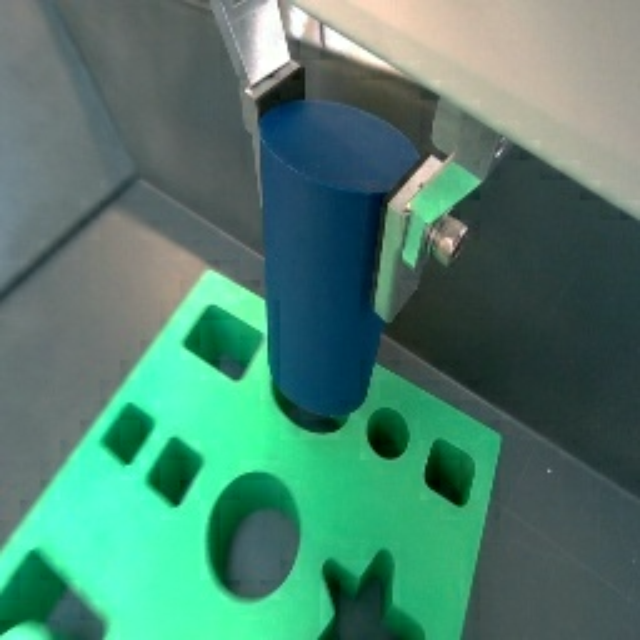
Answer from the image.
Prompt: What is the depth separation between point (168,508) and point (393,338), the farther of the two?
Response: 0.112 metres

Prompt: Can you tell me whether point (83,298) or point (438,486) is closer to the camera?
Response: Point (438,486)

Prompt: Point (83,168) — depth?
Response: 0.423 metres

